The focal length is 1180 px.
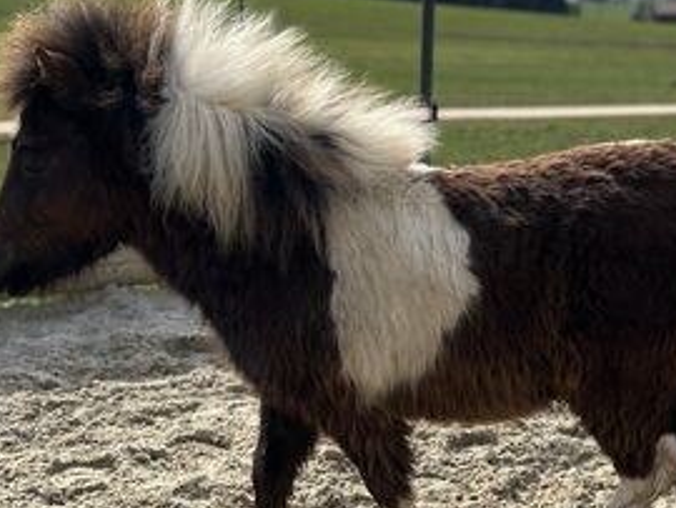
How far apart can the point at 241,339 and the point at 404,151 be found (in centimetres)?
66

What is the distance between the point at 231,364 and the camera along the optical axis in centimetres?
317

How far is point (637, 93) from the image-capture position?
1968cm

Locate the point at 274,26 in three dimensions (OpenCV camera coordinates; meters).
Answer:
(-0.18, -0.66, 3.50)

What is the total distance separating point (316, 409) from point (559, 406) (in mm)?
782

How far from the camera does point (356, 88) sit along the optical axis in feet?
10.7

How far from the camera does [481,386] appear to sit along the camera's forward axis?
3021 mm

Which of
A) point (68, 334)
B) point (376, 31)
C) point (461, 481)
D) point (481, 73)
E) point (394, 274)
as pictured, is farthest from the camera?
point (481, 73)

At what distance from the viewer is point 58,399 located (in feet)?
15.3

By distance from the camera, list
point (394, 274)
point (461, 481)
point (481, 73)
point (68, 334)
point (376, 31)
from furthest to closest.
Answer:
point (481, 73)
point (376, 31)
point (68, 334)
point (461, 481)
point (394, 274)

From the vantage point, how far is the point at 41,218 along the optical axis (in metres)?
3.20

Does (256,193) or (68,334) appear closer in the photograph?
(256,193)

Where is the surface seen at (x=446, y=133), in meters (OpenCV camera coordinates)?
(1.13, -1.23, 12.17)

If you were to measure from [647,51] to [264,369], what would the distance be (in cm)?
3355

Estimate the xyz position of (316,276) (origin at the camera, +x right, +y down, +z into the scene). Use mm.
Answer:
(-53, 59, 3015)

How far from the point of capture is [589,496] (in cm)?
388

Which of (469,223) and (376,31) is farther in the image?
(376,31)

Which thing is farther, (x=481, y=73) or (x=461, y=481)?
(x=481, y=73)

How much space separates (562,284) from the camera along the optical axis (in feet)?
9.64

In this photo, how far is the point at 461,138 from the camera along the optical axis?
479 inches

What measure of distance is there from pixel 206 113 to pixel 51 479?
1531mm

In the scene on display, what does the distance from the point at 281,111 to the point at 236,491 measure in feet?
4.59

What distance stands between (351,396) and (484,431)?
156 cm
